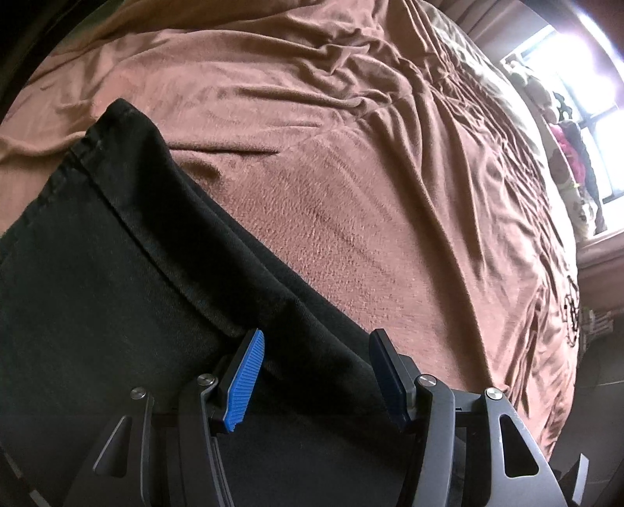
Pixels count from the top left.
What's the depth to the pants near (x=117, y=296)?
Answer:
8.5 cm.
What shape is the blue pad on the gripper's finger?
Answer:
Long and narrow, roughly rectangular
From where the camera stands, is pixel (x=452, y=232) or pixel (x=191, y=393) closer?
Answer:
Pixel (x=191, y=393).
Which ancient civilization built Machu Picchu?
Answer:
The Inca
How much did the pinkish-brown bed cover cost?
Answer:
Can't tell from the photo
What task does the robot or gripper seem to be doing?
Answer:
Handling or folding a garment
